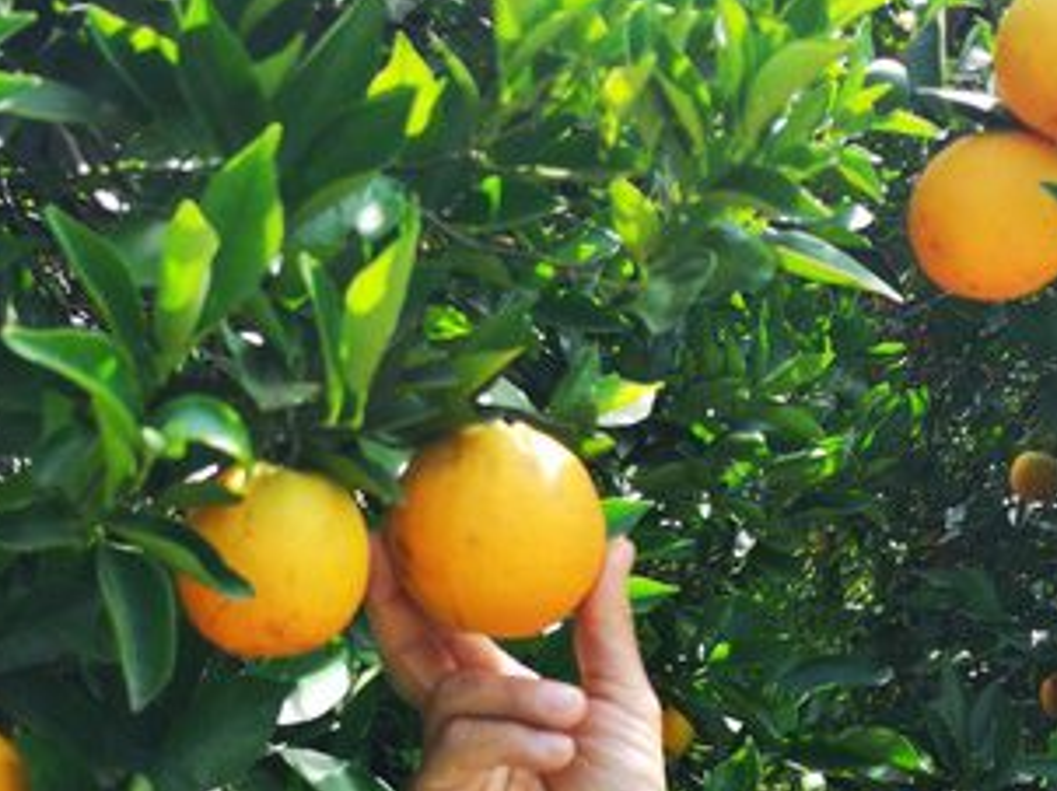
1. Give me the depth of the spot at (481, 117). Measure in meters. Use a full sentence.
Seen from the camera, the spot at (481, 117) lies at a depth of 1.160 m.
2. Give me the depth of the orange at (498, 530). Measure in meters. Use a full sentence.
Seen from the camera, the orange at (498, 530) lies at a depth of 1.080 m.
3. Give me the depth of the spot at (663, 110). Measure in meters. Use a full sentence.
Seen from the camera, the spot at (663, 110) lies at a depth of 1.162 m.
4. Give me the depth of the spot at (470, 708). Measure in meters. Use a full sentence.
Seen from the camera, the spot at (470, 708) lies at a depth of 1.253 m.
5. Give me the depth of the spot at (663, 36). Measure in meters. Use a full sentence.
Seen from the camera, the spot at (663, 36) lies at a depth of 1.145 m.
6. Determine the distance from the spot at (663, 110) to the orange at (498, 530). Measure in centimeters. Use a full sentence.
The segment joining the spot at (663, 110) and the orange at (498, 530) has a length of 18.8 cm.
